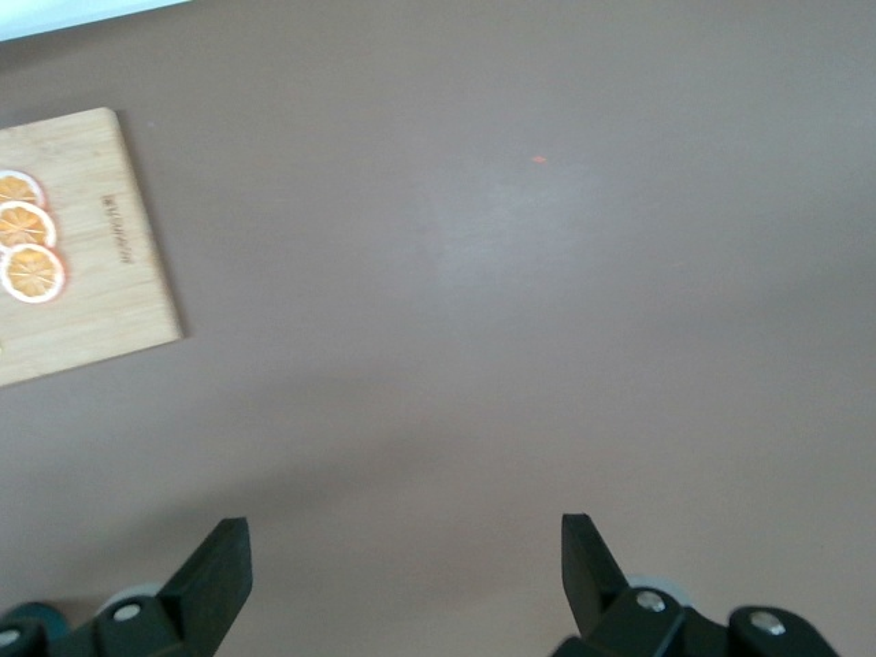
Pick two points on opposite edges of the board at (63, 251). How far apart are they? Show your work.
Physical size: about 23.6 cm
Edge pixels: (31, 123), (91, 362)
Apparent size = sqrt((91 - 31)^2 + (362 - 123)^2) = 246 px
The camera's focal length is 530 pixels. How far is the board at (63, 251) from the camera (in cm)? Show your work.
Depth = focal length * physical size / apparent size = 530 * 23.6 / 246 = 50.8 cm
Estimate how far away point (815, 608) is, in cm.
63.2
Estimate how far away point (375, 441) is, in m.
0.57
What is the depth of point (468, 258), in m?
0.57
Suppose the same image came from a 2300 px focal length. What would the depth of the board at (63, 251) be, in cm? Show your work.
Depth = focal length * physical size / apparent size = 2300 * 23.6 / 246 = 220.7 cm
